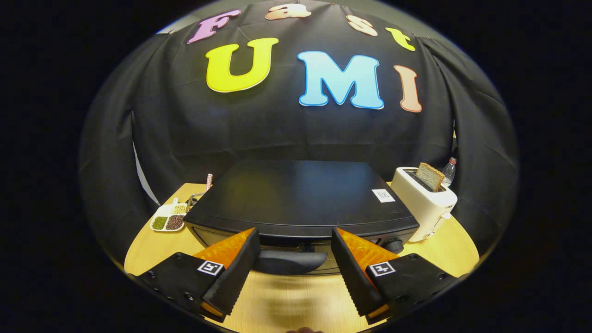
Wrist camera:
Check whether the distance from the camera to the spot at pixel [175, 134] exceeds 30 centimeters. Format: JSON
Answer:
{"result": true}
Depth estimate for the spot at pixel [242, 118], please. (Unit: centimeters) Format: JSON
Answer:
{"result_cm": 51.4}
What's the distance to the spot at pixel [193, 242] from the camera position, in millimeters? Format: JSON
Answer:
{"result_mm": 273}
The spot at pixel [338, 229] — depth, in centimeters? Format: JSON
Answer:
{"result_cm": 13.7}
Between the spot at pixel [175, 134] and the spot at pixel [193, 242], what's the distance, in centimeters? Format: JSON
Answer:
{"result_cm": 55.1}
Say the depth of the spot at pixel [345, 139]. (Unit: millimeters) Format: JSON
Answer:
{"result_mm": 577}
